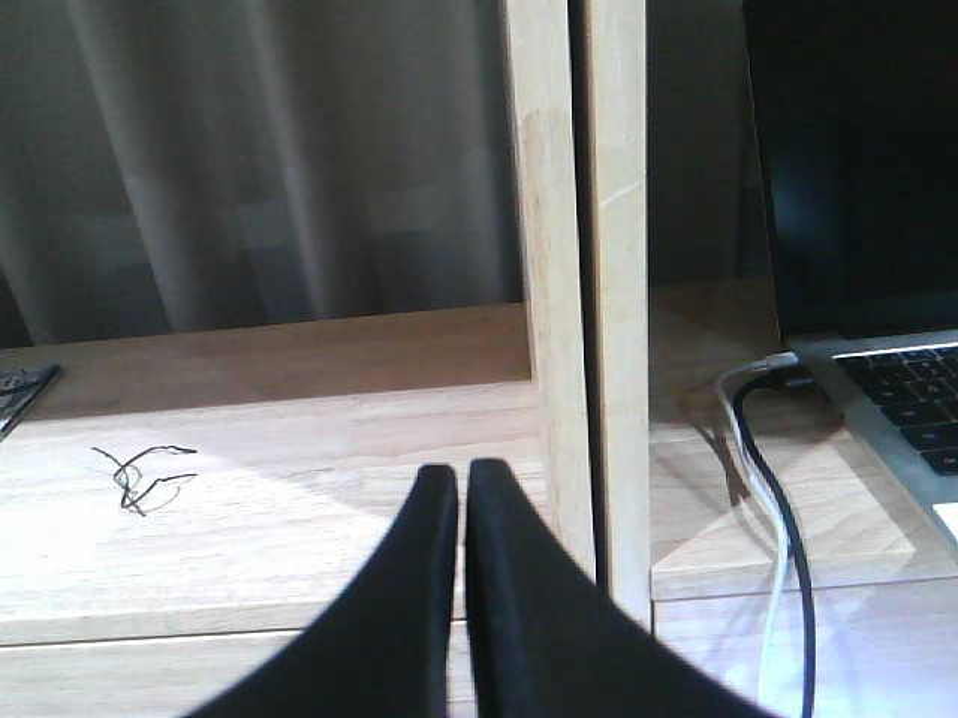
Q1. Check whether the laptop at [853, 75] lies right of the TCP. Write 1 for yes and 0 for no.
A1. 1

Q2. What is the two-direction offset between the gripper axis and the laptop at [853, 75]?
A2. right by 243 millimetres, up by 48 millimetres

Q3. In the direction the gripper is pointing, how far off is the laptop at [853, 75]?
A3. 371 millimetres

